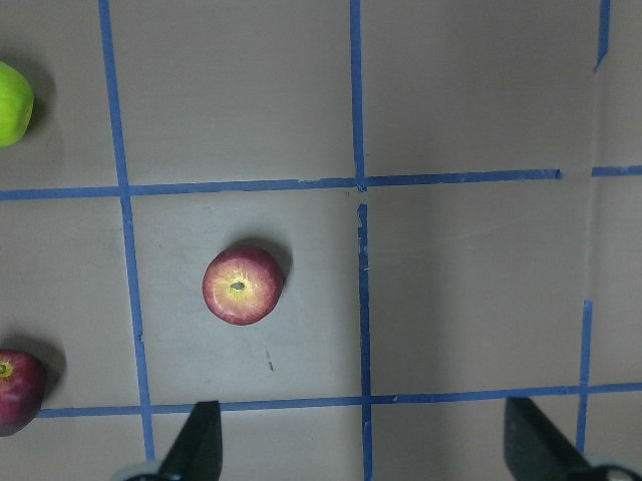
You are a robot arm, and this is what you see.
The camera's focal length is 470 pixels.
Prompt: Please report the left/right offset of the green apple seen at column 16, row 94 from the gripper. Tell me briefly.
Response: Best guess: 28.3 centimeters to the left.

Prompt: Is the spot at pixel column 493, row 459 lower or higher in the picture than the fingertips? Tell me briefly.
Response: In the picture, the spot at pixel column 493, row 459 appears lower than the fingertips.

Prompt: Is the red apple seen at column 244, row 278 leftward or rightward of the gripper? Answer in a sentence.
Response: The answer is left.

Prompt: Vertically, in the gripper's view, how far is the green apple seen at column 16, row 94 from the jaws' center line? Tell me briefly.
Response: 15.8 centimeters up in the wrist view.

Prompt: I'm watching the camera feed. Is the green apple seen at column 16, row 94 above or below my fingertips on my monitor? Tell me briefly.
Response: The green apple seen at column 16, row 94 appears above the fingertips in the picture.

